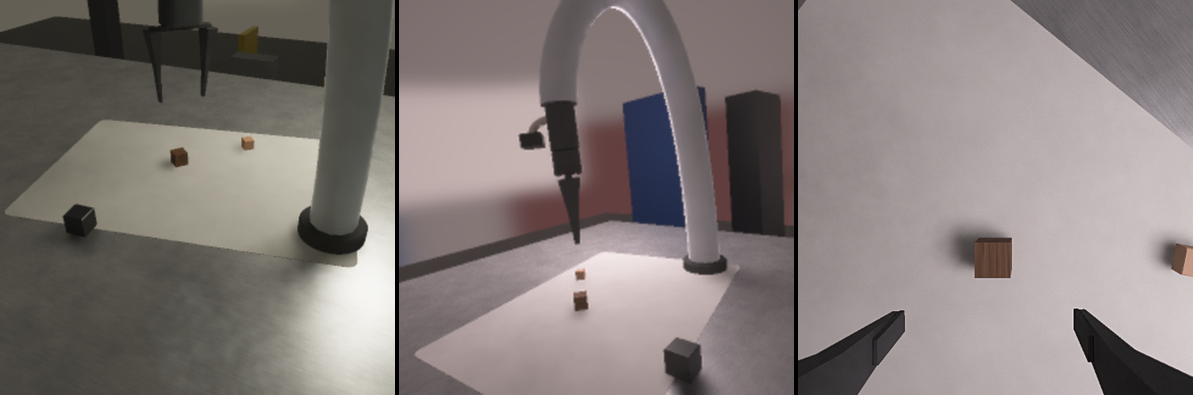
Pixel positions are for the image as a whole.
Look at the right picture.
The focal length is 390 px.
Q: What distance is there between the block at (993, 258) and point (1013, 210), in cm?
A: 3.9 cm
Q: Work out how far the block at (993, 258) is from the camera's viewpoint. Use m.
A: 0.256 m
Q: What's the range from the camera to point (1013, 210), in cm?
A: 27.7 cm
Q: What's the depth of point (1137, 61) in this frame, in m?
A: 0.267 m
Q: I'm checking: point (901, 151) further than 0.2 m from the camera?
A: Yes
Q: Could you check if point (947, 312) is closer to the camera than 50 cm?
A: Yes
